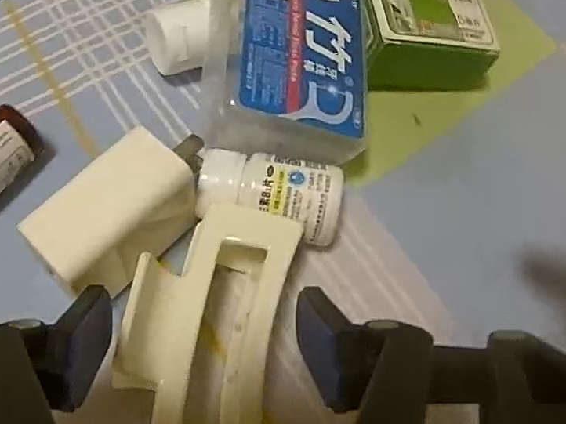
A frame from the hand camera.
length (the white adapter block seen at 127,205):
5.0 centimeters.
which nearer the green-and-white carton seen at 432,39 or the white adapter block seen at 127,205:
The white adapter block.
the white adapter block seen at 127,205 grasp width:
3.1 centimeters.
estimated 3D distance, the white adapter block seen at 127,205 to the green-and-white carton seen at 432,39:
13.1 centimeters.
